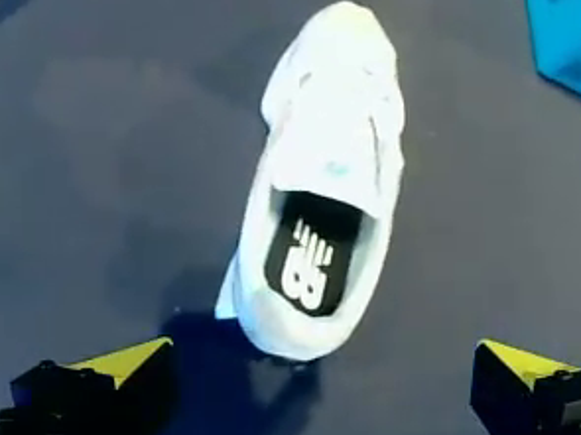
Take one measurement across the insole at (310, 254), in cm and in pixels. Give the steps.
Actual size: about 4.7 cm
Edge pixels: (270, 243), (349, 265)
Apparent size = sqrt((349 - 270)^2 + (265 - 243)^2) = 82 px
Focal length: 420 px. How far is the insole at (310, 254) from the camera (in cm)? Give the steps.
Distance from the camera = focal length * actual size / apparent size = 420 * 4.7 / 82 = 24.1 cm
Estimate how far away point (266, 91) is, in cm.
34.2
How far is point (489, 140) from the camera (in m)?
0.397
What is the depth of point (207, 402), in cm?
27.5
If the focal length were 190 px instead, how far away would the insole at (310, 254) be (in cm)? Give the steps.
Distance from the camera = focal length * actual size / apparent size = 190 * 4.7 / 82 = 10.9 cm
